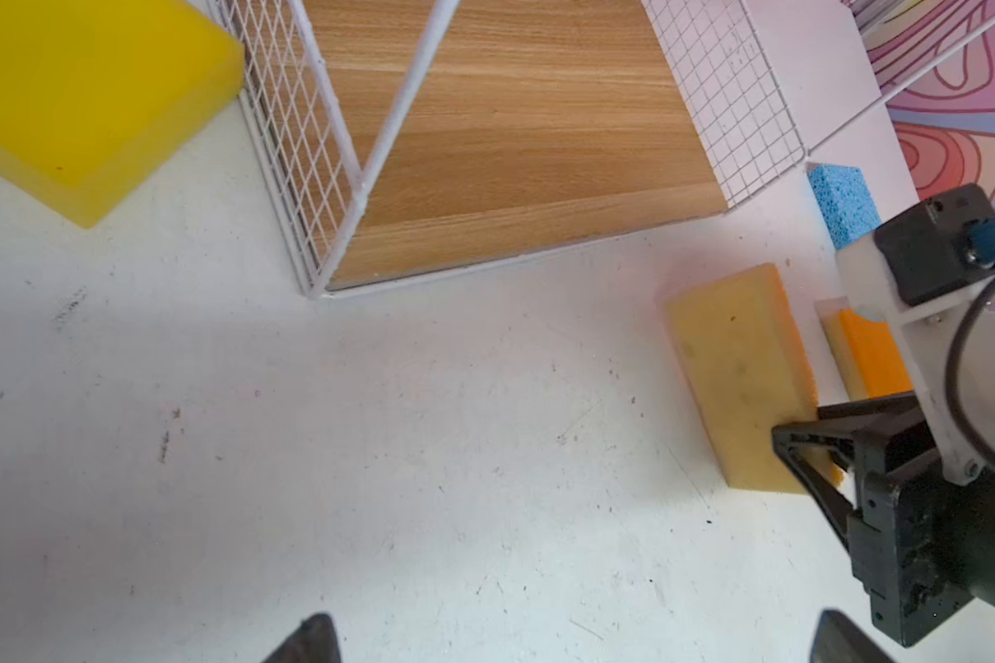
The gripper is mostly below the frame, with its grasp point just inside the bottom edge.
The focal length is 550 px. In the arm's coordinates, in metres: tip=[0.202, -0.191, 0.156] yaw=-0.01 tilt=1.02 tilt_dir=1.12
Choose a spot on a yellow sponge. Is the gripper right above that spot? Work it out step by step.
Yellow sponge: pixel (34, 51)
Where the gripper would land: (343, 621)
Offset right in the picture ≈ -0.130 m
Offset up in the picture ≈ 0.163 m
Picture right, in the arm's axes = (cos(yaw), sin(yaw)) = (cos(-0.01), sin(-0.01)) = (1.000, -0.010)
Picture up, in the arm's axes = (-sin(yaw), cos(yaw)) = (0.010, 1.000)
Move = offset right * picture right + offset up * picture up = -0.130 * (1.000, -0.010) + 0.163 * (0.010, 1.000) = (-0.128, 0.164) m
Target = tip + move = (0.202, -0.191) + (-0.128, 0.164) = (0.074, -0.027) m
Length of the move = sqrt((-0.128)^2 + 0.164^2) = 0.208 m
Lined up (within 0.02 m)? 0.208 >= 0.02, so no
